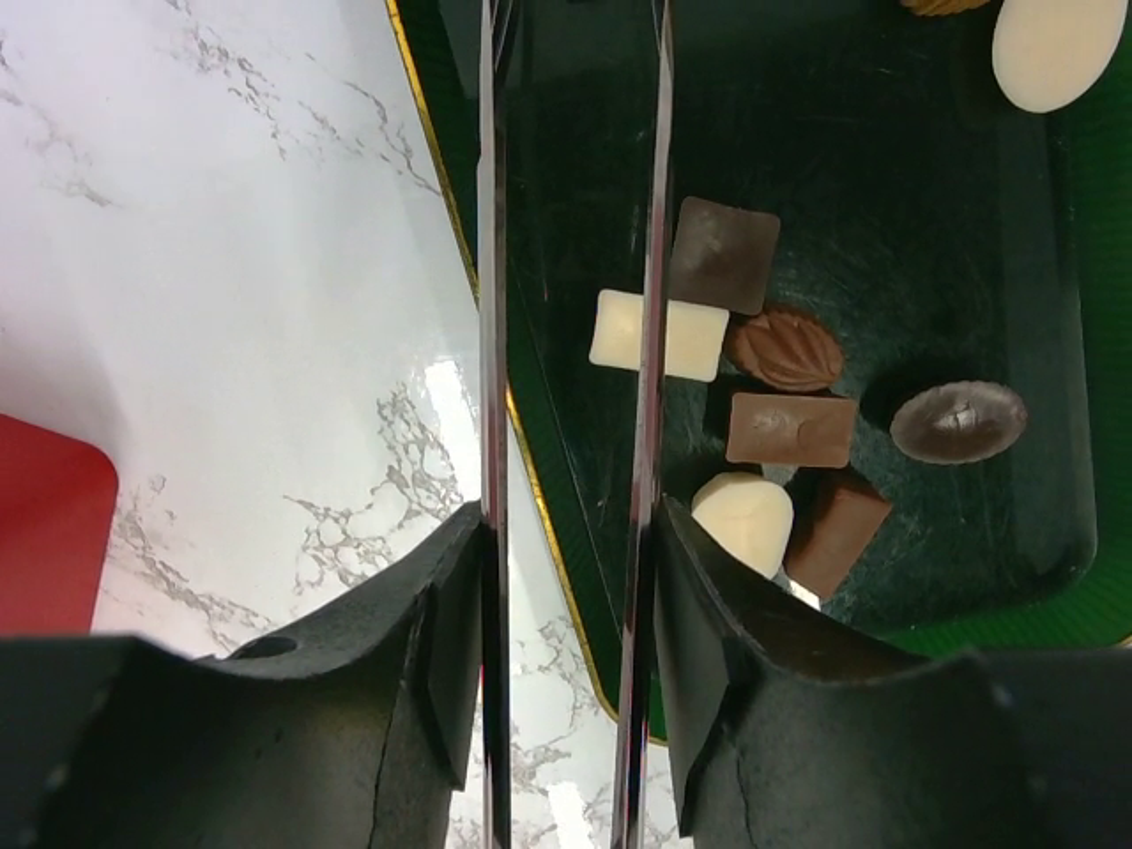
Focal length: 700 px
Looking at the picture, what's the actual width of the brown chocolate at column 780, row 345? 0.9 inches
The tray — depth? 8.0 inches
Sanity check: how long is the brown chocolate at column 780, row 345 really? 1.3 inches
Compute the depth of the brown chocolate at column 780, row 345 in camera coordinates. 7.7 inches
